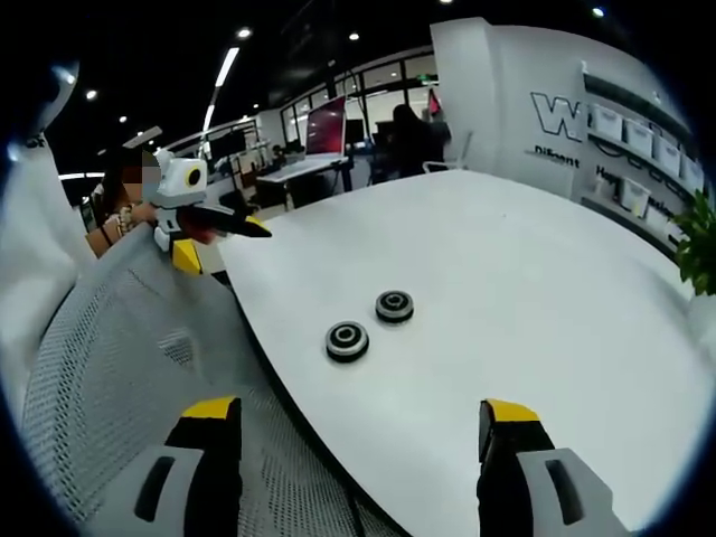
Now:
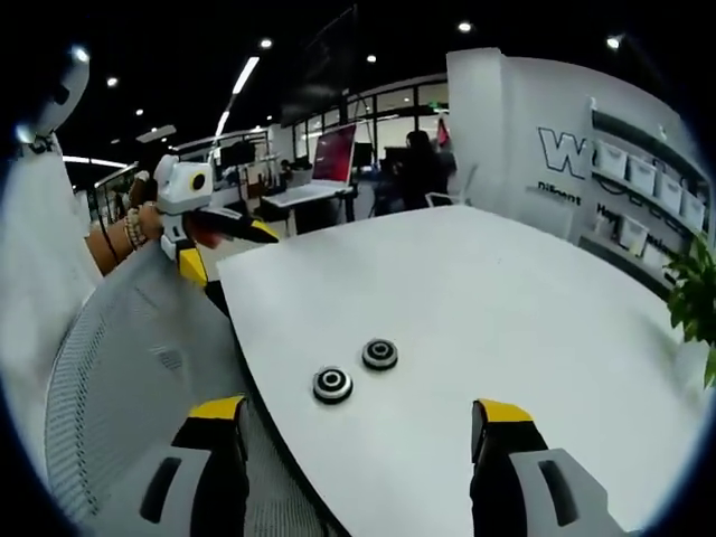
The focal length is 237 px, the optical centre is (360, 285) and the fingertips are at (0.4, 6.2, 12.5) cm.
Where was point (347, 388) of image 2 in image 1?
[363, 343]
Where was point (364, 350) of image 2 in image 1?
[377, 303]
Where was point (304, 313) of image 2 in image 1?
[310, 277]
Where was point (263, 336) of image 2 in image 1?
[268, 306]
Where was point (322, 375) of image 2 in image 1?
[335, 331]
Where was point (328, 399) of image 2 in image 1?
[342, 357]
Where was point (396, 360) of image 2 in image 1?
[412, 311]
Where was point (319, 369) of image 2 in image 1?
[331, 326]
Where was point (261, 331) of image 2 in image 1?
[266, 300]
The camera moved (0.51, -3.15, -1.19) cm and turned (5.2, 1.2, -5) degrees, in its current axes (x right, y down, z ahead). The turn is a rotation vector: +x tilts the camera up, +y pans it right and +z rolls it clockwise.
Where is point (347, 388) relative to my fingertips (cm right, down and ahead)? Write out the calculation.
Same point in image 1: (363, 343)
Lens distortion: too large to triangulate
Depth by eye: about 22.9 cm
Right of the camera: about -1.4 cm
Down from the camera: about 10.7 cm
Offset = (right, down, depth) - fingertips = (-1.4, 10.7, 22.9) - (0.4, 6.2, 12.5) = (-1.8, 4.5, 10.4) cm
If I closed now, would that point be between the fingertips? no
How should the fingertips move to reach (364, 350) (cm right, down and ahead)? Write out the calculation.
Same point in image 1: (377, 303)
Lens distortion: too large to triangulate
Depth by eye: about 27.5 cm
Right of the camera: about 0.4 cm
Down from the camera: about 7.8 cm
Offset = (right, down, depth) - fingertips = (0.4, 7.8, 27.5) - (0.4, 6.2, 12.5) = (0.0, 1.6, 15.0) cm
If I closed now, would that point be between the fingertips? no
